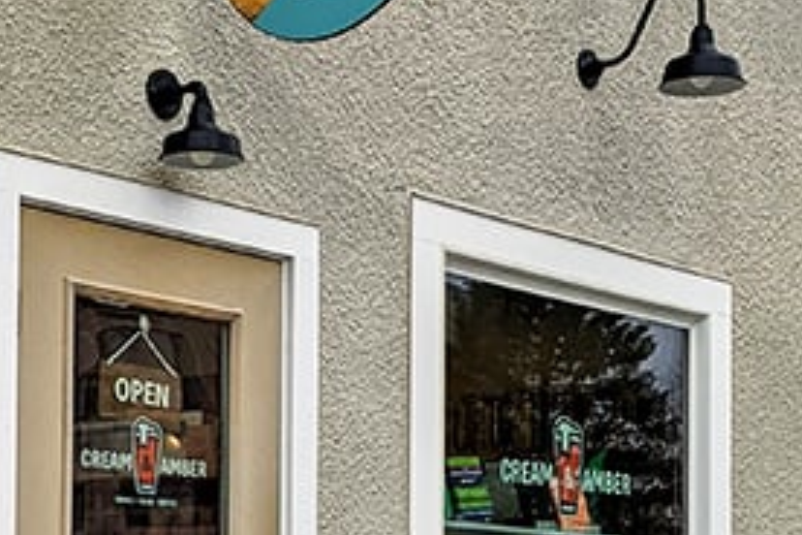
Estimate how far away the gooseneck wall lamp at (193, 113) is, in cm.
477.3
